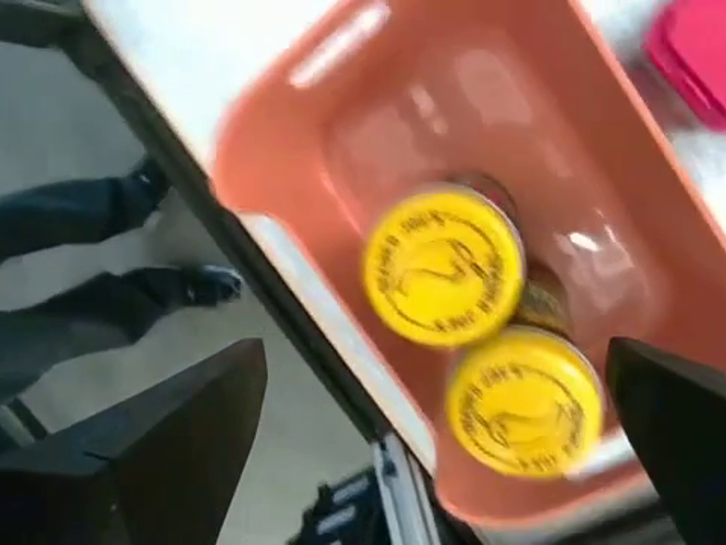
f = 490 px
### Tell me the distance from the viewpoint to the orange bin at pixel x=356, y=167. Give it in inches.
10.3 inches.

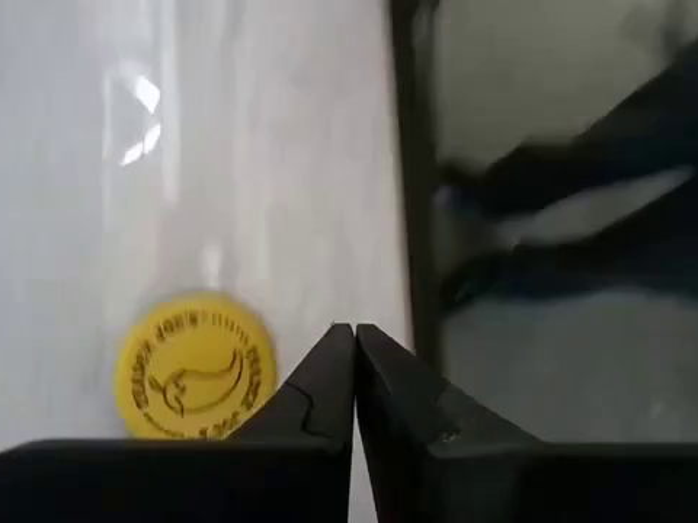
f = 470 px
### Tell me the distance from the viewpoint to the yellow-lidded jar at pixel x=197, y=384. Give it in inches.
5.4 inches.

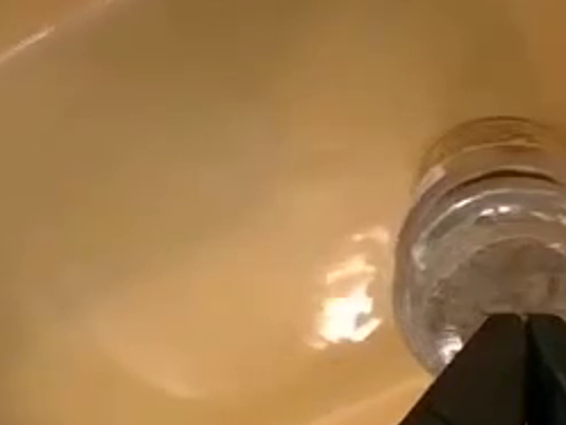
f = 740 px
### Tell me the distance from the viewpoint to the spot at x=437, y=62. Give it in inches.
6.3 inches.

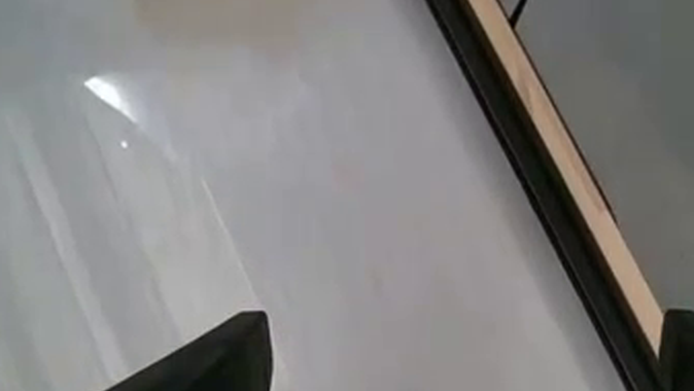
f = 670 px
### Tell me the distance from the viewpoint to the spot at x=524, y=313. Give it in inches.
15.9 inches.

